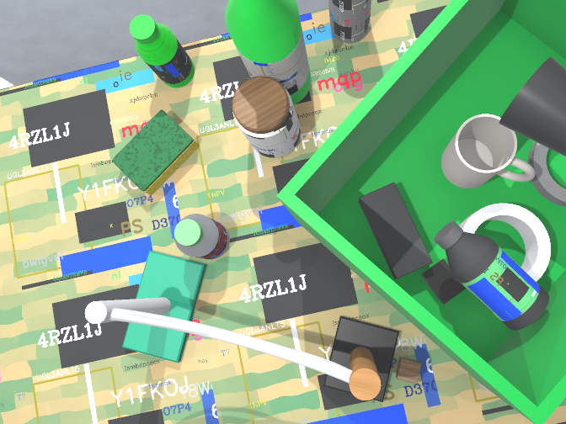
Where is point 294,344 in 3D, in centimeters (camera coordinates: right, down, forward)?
(1.5, 16.8, 71.4)

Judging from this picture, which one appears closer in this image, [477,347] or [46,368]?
[477,347]

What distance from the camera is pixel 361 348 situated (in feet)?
2.20

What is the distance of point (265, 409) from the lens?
0.71 m

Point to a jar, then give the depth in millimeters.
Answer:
(266,116), 626 millimeters

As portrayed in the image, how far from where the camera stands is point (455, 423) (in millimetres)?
678

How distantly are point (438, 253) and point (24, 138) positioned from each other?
58.3 centimetres

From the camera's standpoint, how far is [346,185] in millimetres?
730

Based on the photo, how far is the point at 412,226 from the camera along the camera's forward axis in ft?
2.22

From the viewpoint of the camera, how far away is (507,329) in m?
0.68

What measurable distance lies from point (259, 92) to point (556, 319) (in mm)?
402

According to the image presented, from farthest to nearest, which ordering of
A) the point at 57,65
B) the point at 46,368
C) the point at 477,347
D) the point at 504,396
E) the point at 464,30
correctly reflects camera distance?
the point at 57,65 → the point at 46,368 → the point at 477,347 → the point at 464,30 → the point at 504,396

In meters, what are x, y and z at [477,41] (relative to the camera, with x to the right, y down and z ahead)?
(0.256, -0.225, 0.734)

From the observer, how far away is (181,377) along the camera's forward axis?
72.5cm

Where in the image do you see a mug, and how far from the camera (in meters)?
(483,153), 0.710 meters

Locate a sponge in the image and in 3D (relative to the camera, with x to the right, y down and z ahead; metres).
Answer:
[155, 152], at (-0.164, -0.077, 0.734)

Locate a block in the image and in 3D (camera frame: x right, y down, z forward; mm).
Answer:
(442, 282), at (195, 86, 683)

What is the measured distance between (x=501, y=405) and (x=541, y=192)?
0.27 metres

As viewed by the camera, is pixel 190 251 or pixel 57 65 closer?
pixel 190 251

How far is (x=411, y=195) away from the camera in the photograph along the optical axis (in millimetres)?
718

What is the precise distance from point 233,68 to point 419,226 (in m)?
0.33
